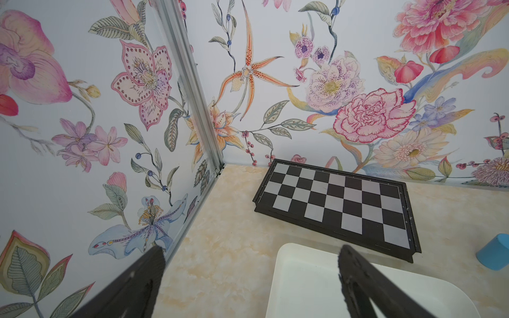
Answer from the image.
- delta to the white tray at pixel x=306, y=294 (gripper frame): Right 9.3 centimetres, then down 24.7 centimetres, then forward 10.8 centimetres.
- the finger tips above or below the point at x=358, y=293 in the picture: Above.
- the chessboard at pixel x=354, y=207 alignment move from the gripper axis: Right 21.5 centimetres, then down 17.3 centimetres.
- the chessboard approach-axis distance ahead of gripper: 22.7 centimetres.
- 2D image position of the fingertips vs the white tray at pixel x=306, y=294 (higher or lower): Higher.
